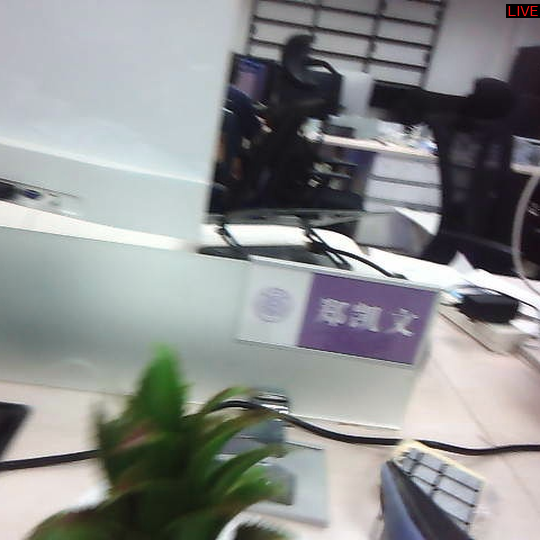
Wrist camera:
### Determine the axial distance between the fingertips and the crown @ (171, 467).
around 52 mm

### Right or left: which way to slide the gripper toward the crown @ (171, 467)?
left

